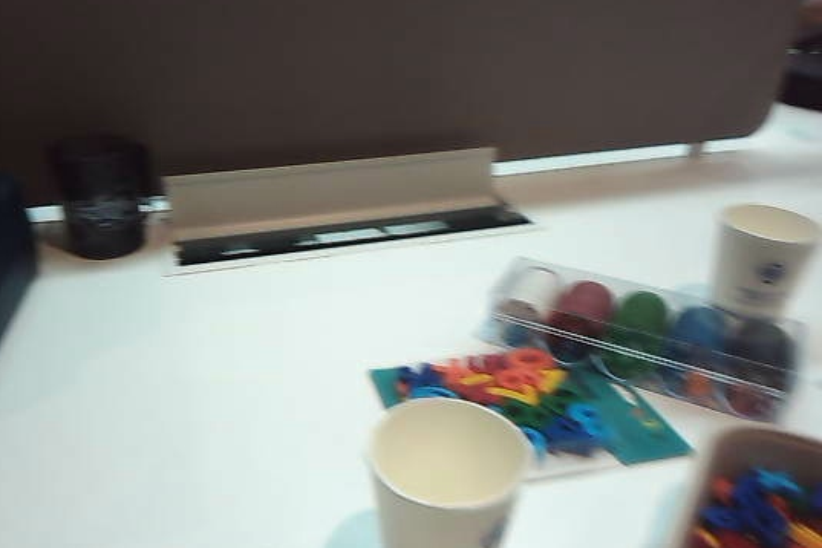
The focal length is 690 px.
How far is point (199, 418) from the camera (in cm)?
46.7
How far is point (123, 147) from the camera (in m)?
0.657
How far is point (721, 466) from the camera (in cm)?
38.4
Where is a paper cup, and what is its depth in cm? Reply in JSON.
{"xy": [449, 463], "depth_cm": 35.7}
